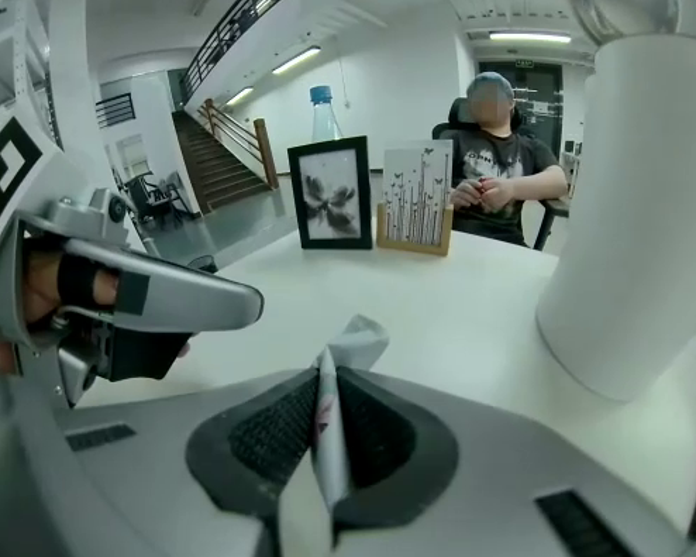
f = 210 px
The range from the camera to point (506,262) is 9 inches.
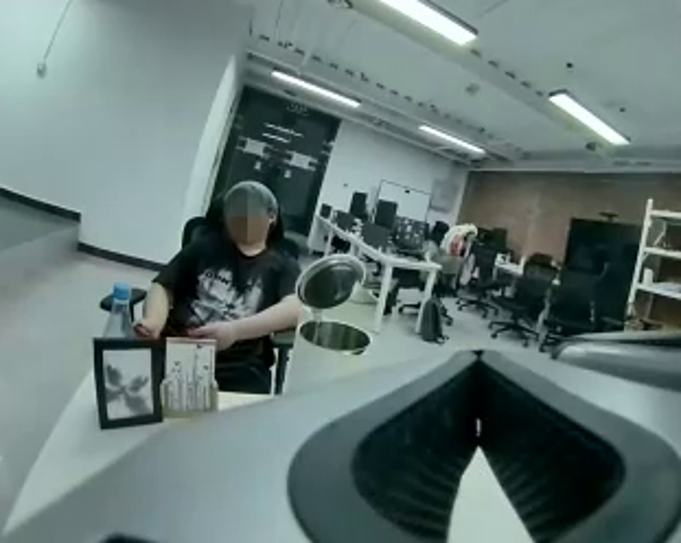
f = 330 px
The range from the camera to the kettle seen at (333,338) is 26 inches.
